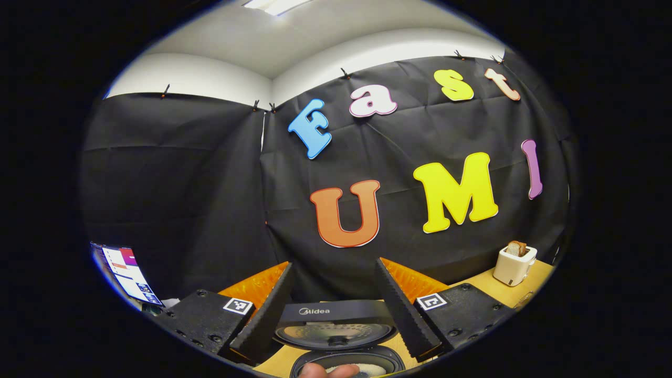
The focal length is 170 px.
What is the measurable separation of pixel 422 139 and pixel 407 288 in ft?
1.999

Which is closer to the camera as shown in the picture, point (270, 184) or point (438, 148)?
point (438, 148)

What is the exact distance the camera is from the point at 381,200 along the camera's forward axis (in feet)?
2.027

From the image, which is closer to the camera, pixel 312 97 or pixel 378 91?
pixel 378 91

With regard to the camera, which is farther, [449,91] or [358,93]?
[358,93]

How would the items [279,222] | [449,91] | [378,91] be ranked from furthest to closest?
[279,222], [378,91], [449,91]

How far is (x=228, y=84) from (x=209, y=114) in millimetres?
786

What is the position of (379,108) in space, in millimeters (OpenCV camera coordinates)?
(191, -399, 622)

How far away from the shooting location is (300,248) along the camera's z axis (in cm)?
71.9

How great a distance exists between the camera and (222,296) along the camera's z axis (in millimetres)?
61

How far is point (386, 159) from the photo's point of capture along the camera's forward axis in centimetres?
61.8

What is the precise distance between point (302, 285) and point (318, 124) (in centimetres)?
94.8

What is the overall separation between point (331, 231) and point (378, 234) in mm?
196

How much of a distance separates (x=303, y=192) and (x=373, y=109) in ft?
1.782

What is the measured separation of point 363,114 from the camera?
65.8cm

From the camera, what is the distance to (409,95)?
55.4 centimetres

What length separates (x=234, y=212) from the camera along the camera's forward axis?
0.682 m

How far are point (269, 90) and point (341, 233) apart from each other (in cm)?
171.3

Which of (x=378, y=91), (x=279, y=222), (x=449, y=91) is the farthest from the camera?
(x=279, y=222)

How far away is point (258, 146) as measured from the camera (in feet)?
2.836

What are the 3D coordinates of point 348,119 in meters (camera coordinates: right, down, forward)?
(0.061, -0.369, 0.697)

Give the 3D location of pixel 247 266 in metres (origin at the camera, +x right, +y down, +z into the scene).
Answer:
(-0.428, 0.425, 0.652)

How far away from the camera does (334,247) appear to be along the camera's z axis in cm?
66.2
